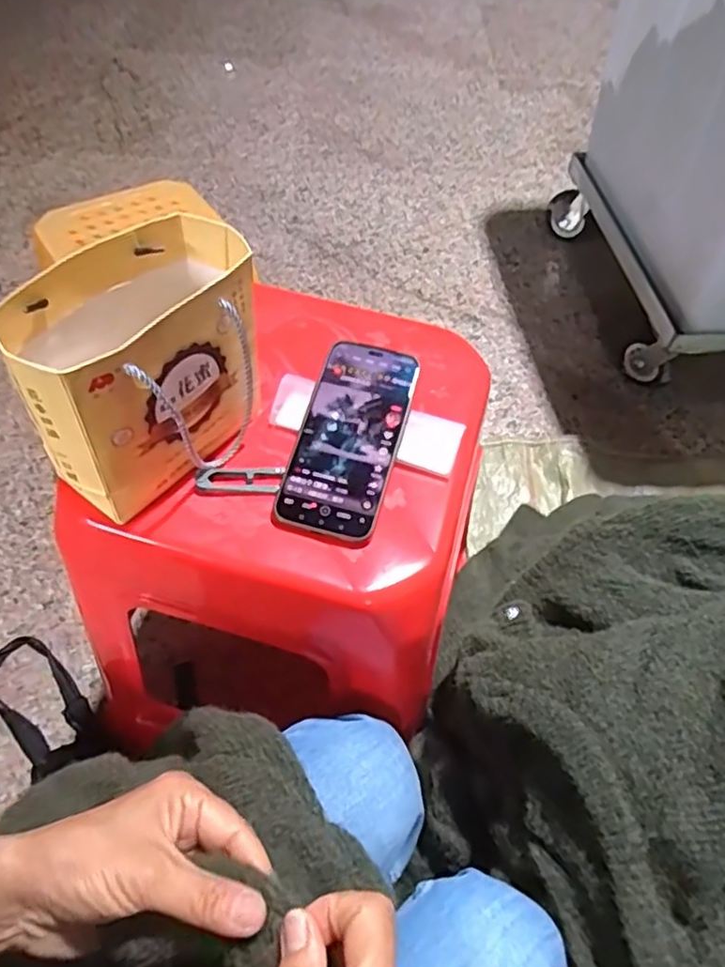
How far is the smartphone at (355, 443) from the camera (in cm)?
50.1
